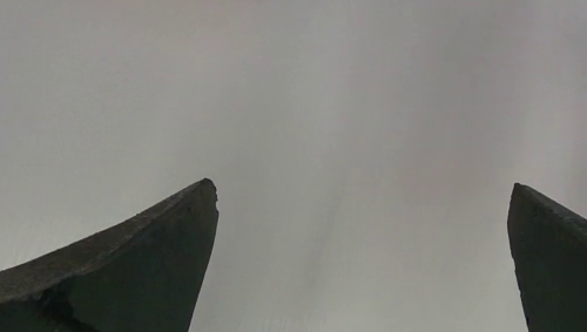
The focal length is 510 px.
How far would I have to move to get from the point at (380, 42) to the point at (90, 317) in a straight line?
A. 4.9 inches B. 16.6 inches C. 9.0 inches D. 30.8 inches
B
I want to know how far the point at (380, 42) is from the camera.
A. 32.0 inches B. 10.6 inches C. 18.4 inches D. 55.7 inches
C
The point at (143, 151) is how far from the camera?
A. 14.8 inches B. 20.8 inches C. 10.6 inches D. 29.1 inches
A
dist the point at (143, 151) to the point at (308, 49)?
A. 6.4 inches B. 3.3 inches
A
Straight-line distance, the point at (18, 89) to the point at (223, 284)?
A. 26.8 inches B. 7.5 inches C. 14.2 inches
B
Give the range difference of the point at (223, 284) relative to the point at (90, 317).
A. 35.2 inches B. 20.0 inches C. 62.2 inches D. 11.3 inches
D
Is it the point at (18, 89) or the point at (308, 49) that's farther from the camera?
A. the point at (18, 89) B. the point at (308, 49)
B
